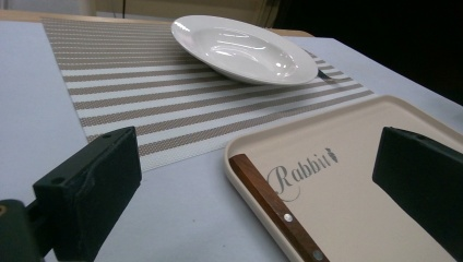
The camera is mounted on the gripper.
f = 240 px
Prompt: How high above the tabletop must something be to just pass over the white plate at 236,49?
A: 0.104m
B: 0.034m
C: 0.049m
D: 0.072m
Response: B

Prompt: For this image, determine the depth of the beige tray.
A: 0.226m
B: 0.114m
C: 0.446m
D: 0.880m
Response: A

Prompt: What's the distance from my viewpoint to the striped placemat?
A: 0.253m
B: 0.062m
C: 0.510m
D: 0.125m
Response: A

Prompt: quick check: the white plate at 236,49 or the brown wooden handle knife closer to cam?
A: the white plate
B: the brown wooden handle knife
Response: B

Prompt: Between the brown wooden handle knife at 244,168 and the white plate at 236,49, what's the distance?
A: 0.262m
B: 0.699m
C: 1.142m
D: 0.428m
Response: A

